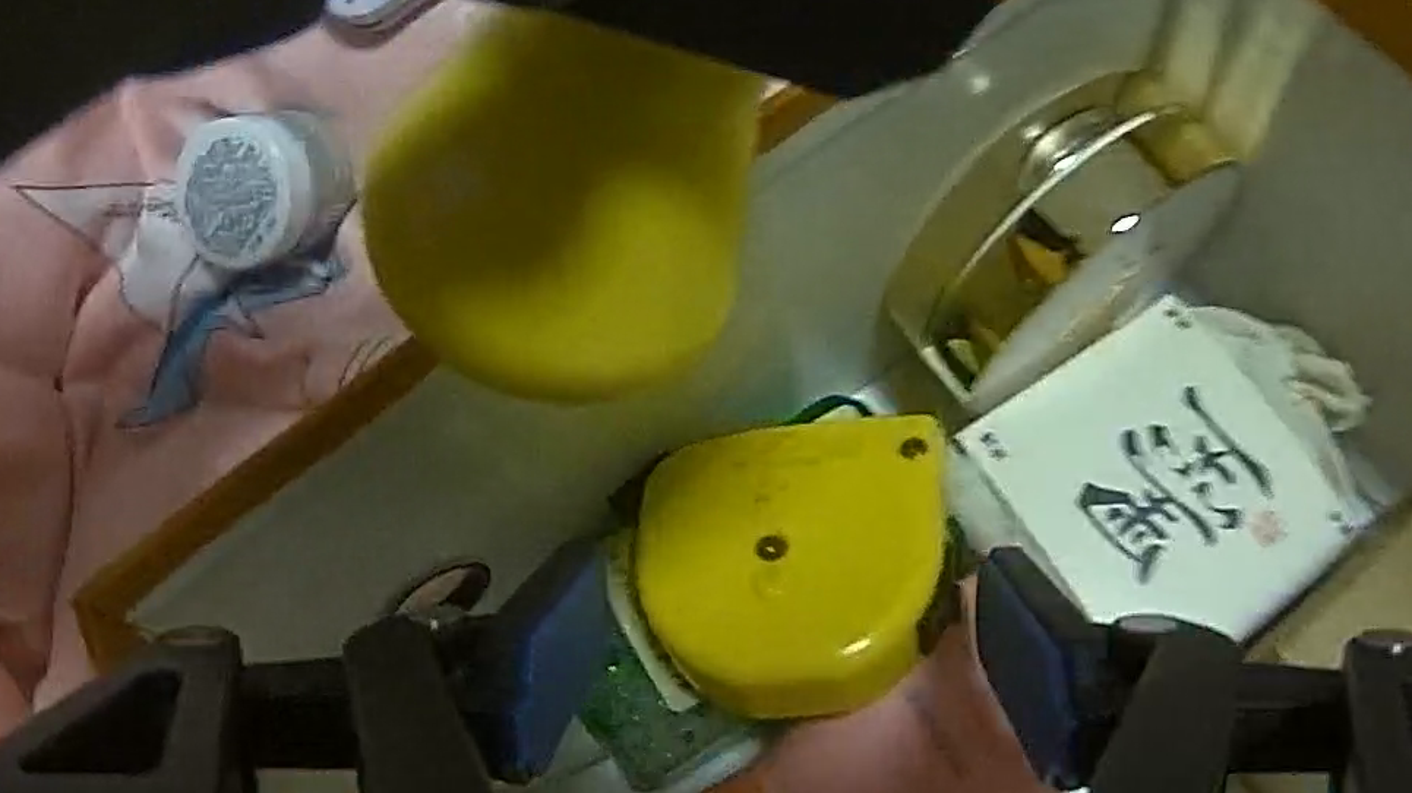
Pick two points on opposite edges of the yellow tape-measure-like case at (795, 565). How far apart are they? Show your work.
True size ≈ 5.1 cm
Endpoints: (766, 428), (828, 717)
Size in the image = sqrt((828 - 766)^2 + (717 - 428)^2) = 296 px
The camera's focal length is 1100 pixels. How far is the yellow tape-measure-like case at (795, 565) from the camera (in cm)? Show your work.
Depth = focal length * true size / size in the image = 1100 * 5.1 / 296 = 19.0 cm
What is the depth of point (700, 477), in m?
0.19
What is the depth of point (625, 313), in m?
0.10
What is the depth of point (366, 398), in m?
0.13
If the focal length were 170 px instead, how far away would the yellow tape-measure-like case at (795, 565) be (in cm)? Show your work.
Depth = focal length * true size / size in the image = 170 * 5.1 / 296 = 2.9 cm
